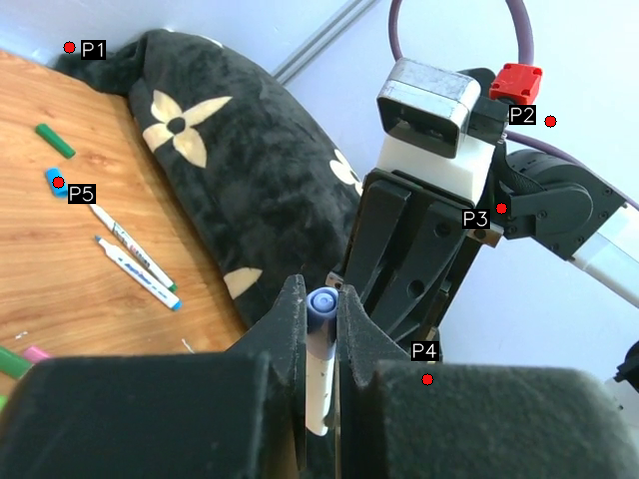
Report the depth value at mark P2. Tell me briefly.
Depth: 67.3cm.
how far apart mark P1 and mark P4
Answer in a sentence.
I get 67.1cm.
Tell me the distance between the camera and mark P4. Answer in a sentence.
It's 3.5cm away.
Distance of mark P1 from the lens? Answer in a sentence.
Its depth is about 52.7cm.
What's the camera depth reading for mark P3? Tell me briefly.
Around 27.0cm.
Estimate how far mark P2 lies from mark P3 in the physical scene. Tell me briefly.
Looks like 52.1cm.
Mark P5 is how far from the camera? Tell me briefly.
38.9cm.
